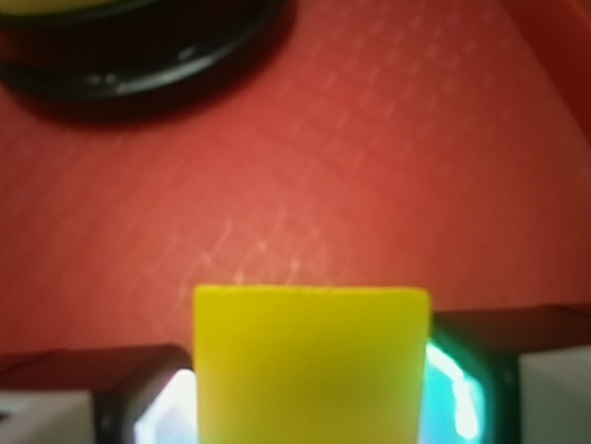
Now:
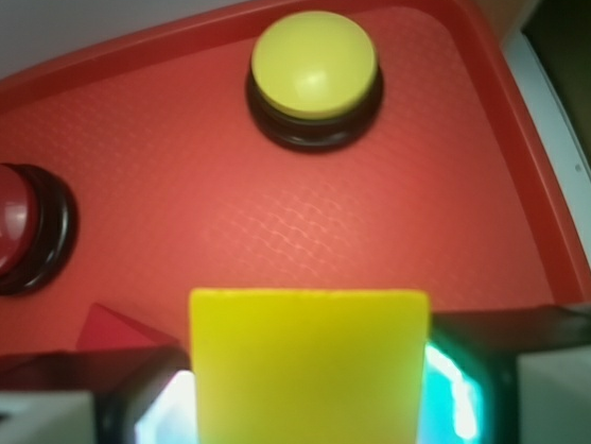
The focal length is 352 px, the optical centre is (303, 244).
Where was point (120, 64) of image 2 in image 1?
out of view
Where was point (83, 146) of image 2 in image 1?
out of view
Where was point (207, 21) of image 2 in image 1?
out of view
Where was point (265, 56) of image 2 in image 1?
out of view
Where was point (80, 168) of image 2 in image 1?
out of view
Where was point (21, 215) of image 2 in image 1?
out of view
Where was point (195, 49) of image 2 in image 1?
out of view
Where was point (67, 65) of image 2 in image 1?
out of view
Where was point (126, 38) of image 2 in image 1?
out of view
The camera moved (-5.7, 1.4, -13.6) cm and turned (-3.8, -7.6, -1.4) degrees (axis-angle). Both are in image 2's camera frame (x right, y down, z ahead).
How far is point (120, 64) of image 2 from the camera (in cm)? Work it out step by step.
Match in image 1: out of view, so can't triangulate
Estimated depth ≈ 26.0 cm
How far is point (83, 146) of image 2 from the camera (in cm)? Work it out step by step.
Match in image 1: out of view, so can't triangulate
Estimated depth ≈ 25.5 cm
